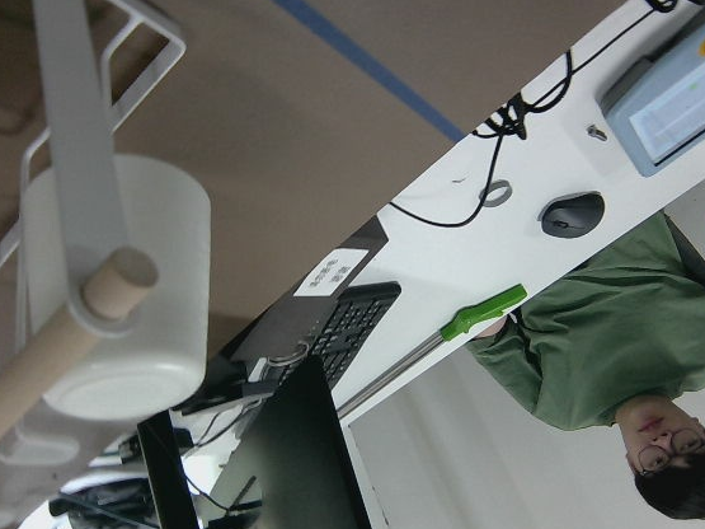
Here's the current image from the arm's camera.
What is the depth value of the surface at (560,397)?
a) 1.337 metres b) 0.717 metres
a) 1.337 metres
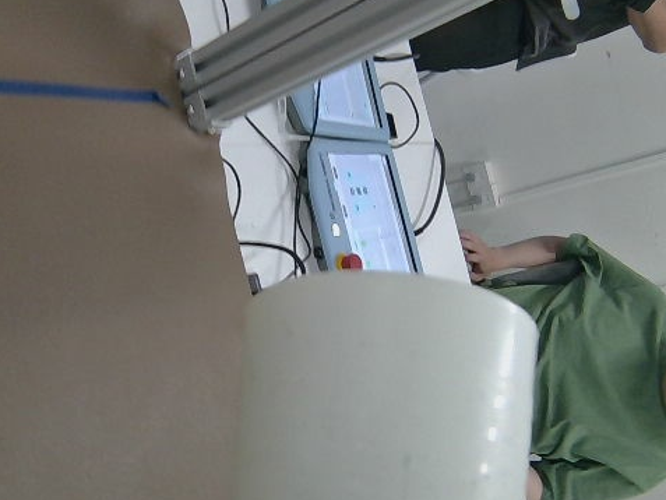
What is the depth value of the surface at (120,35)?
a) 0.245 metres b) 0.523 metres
b) 0.523 metres
